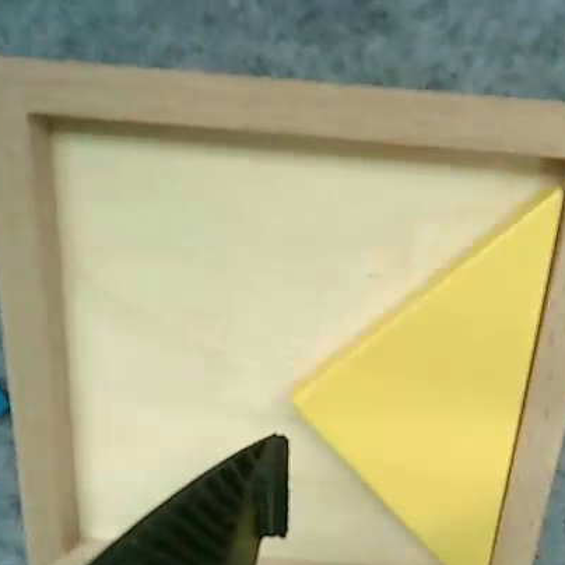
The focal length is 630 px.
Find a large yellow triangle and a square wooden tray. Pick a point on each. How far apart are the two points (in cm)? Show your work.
Large yellow triangle: at (449, 404), depth ≈ 13.4 cm
Square wooden tray: at (288, 99), depth ≈ 11.5 cm
Gap across the image ≈ 6.6 cm
Depth gap = 13.4 − 11.5 = 1.9 cm
Total distance = √(gap across the image² + depth gap²) = √(6.6² + 1.9²) = 6.9 cm
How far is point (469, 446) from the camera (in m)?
0.137
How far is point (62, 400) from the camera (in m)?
0.144
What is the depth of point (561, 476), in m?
0.148
